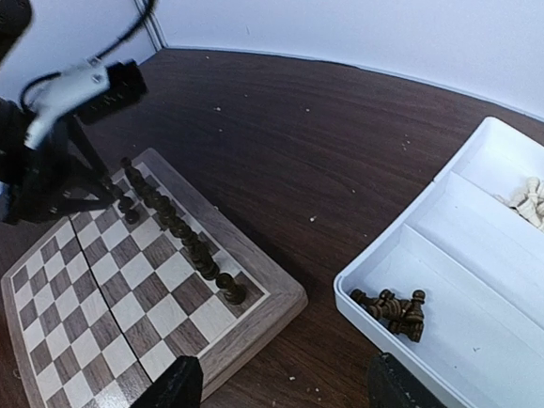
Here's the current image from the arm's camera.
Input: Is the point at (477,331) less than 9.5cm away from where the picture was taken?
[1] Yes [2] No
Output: [2] No
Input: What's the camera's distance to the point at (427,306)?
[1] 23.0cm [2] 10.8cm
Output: [1] 23.0cm
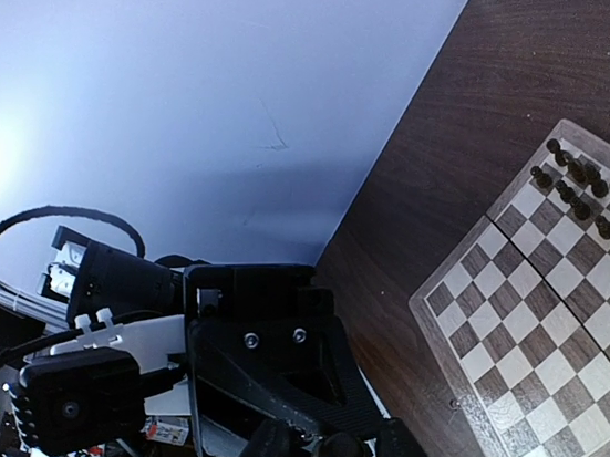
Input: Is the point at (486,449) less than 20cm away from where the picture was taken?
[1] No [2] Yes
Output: [1] No
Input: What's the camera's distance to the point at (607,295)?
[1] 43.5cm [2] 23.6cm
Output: [2] 23.6cm
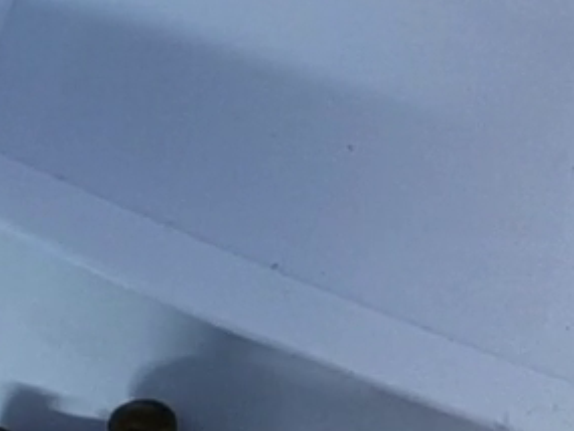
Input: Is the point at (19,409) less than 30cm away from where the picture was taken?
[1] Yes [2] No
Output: [1] Yes
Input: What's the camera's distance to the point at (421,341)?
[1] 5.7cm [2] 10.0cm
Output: [2] 10.0cm
